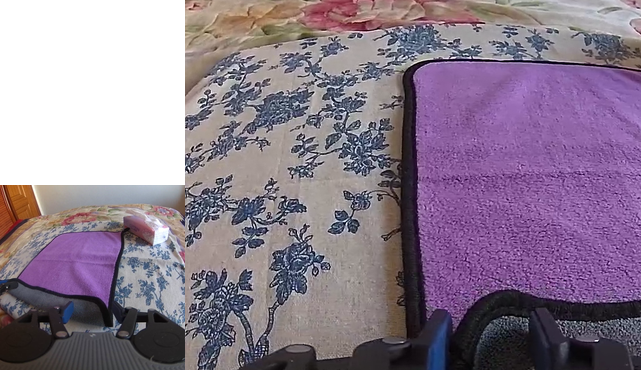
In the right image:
### Of the two, the blue-flowered quilt @ (254, 176) and point (521, 41), which is closest to the camera?
the blue-flowered quilt @ (254, 176)

### Estimate how far from the lens the towel @ (584, 176) is. In centimetres, please.
25.3 centimeters

### what is distance of point (448, 74) to the camera
In centimetres, please.
37.7 centimeters

